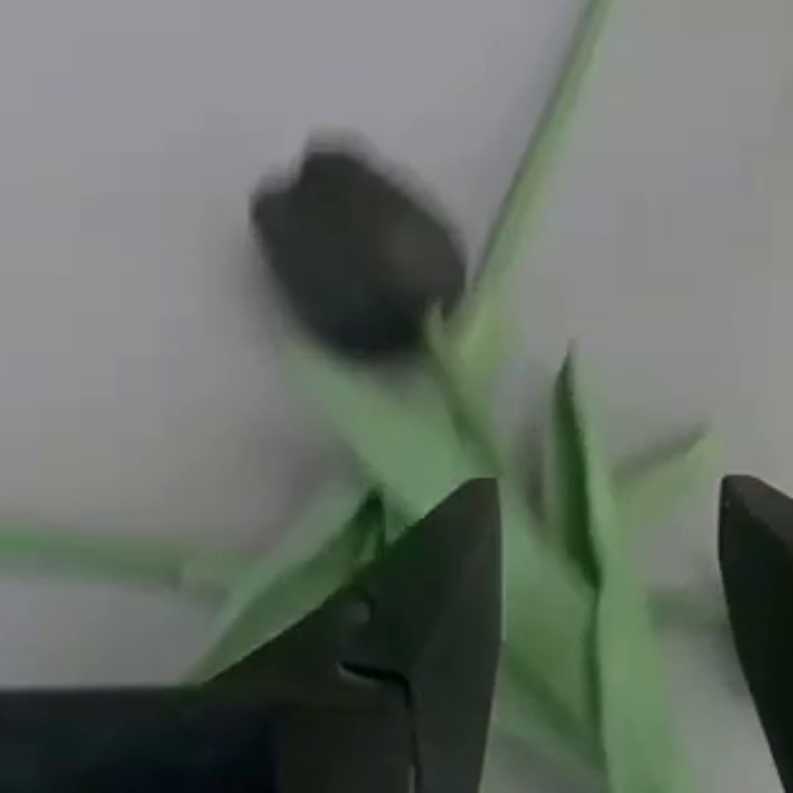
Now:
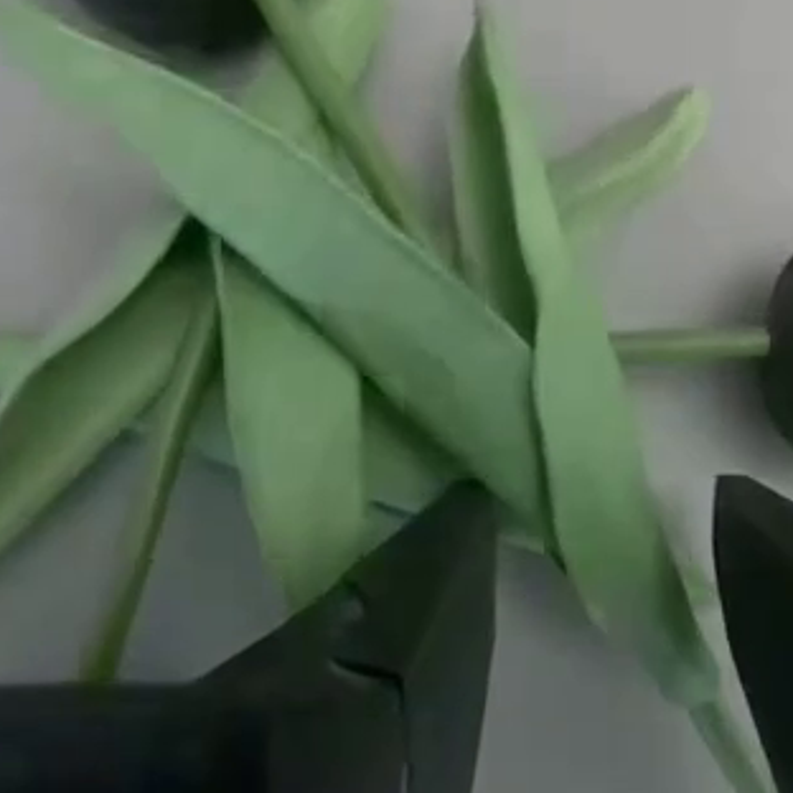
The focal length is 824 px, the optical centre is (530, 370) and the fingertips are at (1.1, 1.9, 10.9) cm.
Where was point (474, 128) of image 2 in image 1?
[561, 429]
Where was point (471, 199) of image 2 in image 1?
[555, 477]
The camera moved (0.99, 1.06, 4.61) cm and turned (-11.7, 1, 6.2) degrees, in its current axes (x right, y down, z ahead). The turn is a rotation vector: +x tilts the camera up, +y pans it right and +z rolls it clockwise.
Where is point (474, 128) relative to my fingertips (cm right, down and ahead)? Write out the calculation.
Match in image 1: (561, 429)
Lens distortion: small
With the camera's turn undone = (561, 429) rotated by (11.7, -1, -6.2) degrees = (544, 257)
Shift in y = 257 - 128 = 129 px
Pixels from centre = 257 - 370 = -113 px
Depth = (focal length × move down - pixels from centre × move ahead) / shift = (824 × 1.06 - (-113) × 4.61) / 129 = (873.44 - (-520.93)) / 129 = 1394.37 / 129 = 10.8 cm
Right of the camera = (x - centre x) × depth / focal length = (474 - 530) × 10.8 / 824 = -0.7 cm
Down from the camera = (y - centre y) × depth / focal length = (128 - 370) × 10.8 / 824 = -3.2 cm
From the fingertips = (right, down, depth) - fingertips = (-0.7, -3.2, 10.8) - (1.1, 1.9, 10.9) = (-1.8, -5.1, -0.1) cm
Between the fingers? no
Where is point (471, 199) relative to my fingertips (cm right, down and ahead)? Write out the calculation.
Match in image 1: (555, 477)
Lens distortion: small
With the camera's turn undone = (555, 477) rotated by (11.7, -1, -6.2) degrees = (543, 306)
Shift in y = 306 - 199 = 107 px
Pixels from centre = 306 - 370 = -64 px
Depth = (focal length × move down - pixels from centre × move ahead) / shift = (824 × 1.06 - (-64) × 4.61) / 107 = (873.44 - (-295.04)) / 107 = 1168.48 / 107 = 10.9 cm
Right of the camera = (x - centre x) × depth / focal length = (471 - 530) × 10.9 / 824 = -0.8 cm
Down from the camera = (y - centre y) × depth / focal length = (199 - 370) × 10.9 / 824 = -2.3 cm
From the fingertips = (right, down, depth) - fingertips = (-0.8, -2.3, 10.9) - (1.1, 1.9, 10.9) = (-1.9, -4.2, 0.0) cm
Between the fingers? no
